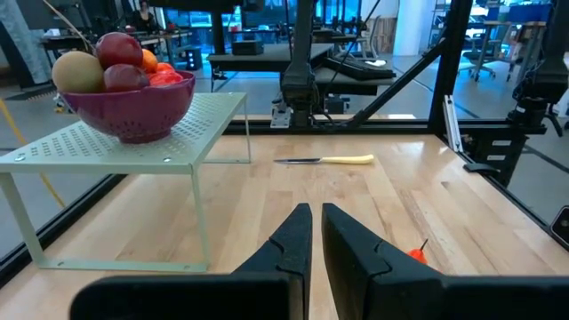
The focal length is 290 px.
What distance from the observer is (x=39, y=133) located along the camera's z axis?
10.657ft

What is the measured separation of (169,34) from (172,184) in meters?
4.769

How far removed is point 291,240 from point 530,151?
3.442 meters

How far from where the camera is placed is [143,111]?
30.9cm

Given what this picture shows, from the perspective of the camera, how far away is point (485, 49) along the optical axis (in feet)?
14.125

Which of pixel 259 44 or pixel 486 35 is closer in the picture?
pixel 259 44

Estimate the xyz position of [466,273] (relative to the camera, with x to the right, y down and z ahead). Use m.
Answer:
(0.221, 0.136, 0.350)

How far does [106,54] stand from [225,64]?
0.986 meters

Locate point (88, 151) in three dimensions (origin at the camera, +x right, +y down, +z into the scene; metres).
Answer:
(-0.231, -0.013, 0.333)

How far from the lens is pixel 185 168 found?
0.300 meters

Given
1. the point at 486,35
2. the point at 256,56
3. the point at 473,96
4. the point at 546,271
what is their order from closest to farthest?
the point at 546,271 < the point at 256,56 < the point at 473,96 < the point at 486,35

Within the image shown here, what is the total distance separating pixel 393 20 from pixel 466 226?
5.302 metres

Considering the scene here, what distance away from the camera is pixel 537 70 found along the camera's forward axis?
692 mm

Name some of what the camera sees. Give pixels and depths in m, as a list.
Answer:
- olive-brown kiwi (78, 72): 0.298 m

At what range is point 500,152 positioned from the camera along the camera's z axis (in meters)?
0.772

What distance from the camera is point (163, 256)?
38.7 cm

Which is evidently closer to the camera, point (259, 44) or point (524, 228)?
point (524, 228)

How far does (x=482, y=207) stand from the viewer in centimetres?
47.1
